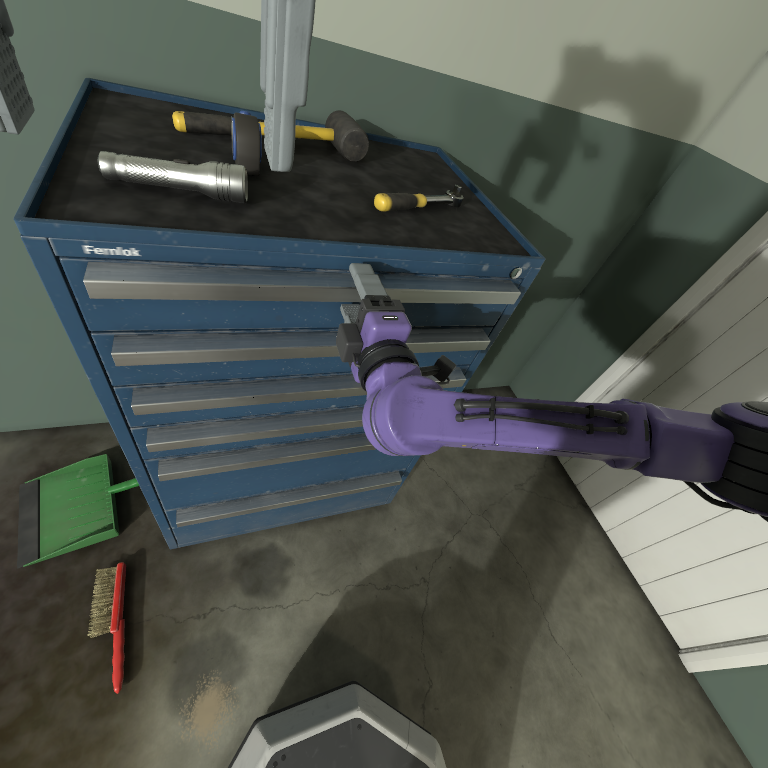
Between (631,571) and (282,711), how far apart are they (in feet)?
4.152

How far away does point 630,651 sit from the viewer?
3.959ft

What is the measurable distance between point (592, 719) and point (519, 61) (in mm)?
1670

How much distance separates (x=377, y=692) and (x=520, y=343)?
1.323 meters

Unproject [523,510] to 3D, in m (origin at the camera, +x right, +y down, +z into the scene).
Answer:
(0.533, 0.484, 1.446)

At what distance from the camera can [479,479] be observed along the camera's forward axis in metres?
1.487

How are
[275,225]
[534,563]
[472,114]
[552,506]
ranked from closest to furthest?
1. [275,225]
2. [472,114]
3. [534,563]
4. [552,506]

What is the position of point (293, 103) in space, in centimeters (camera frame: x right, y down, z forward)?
(-4.0, -12.3, 16.6)

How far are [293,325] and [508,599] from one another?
1146 mm

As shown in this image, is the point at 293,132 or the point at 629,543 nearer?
the point at 293,132

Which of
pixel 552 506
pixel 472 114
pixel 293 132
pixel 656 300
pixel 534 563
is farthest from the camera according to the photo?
pixel 552 506

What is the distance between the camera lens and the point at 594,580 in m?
1.334

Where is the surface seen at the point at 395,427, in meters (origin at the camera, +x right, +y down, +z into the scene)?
(0.011, 0.041, 0.354)

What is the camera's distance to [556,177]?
104.9 centimetres

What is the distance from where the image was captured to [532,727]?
101.2cm

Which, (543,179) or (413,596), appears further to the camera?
(413,596)

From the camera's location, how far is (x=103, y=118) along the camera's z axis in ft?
1.861

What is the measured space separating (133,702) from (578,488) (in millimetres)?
1572

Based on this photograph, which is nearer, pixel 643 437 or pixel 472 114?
pixel 643 437

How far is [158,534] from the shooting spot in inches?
42.54

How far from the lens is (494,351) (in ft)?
5.330

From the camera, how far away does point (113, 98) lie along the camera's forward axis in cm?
62.2

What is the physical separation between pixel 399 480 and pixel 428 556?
33.1 centimetres
